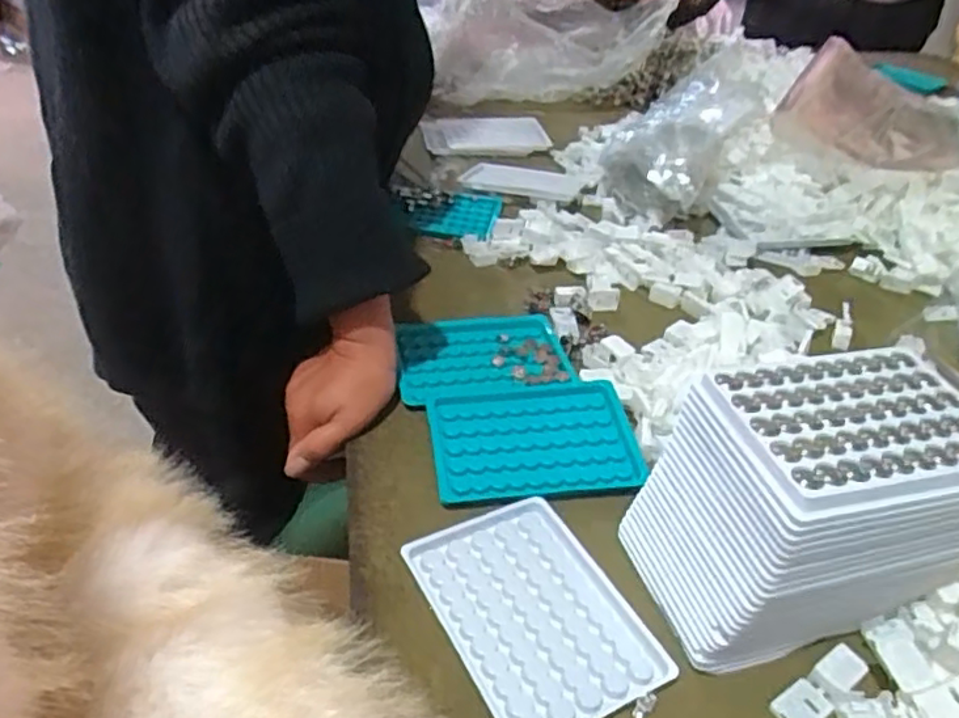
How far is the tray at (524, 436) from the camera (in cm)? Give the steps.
Opposite edges: (432, 457), (635, 434)
Actual size ~ 13.7 cm
Size in pixels = sqrt((635 - 432)**2 + (457 - 434)**2) = 204 px
Focal length ~ 740 px
Depth = focal length * actual size / size in pixels = 740 * 13.7 / 204 = 49.7 cm
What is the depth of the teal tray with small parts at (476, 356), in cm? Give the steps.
Opposite edges: (398, 385), (568, 355)
Actual size ~ 13.4 cm
Size in pixels = sqrt((568 - 398)**2 + (385 - 355)**2) = 173 px
Depth = focal length * actual size / size in pixels = 740 * 13.4 / 173 = 57.3 cm
